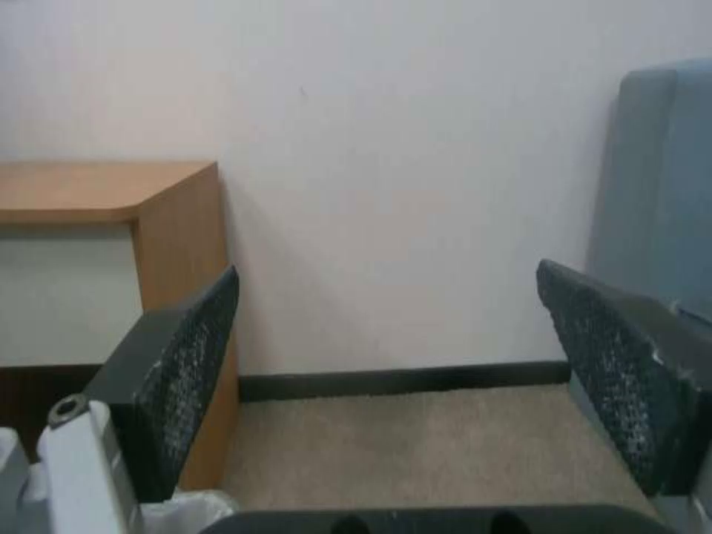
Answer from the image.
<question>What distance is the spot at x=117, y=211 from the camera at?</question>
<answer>42.6 cm</answer>
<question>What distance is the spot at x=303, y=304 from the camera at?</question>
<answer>84.5 cm</answer>
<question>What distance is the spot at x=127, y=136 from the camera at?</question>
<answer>72.4 cm</answer>
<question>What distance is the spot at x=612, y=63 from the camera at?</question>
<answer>74.1 cm</answer>
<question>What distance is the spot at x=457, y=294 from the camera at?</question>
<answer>86.0 cm</answer>
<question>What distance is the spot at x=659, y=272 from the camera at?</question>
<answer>68.9 cm</answer>
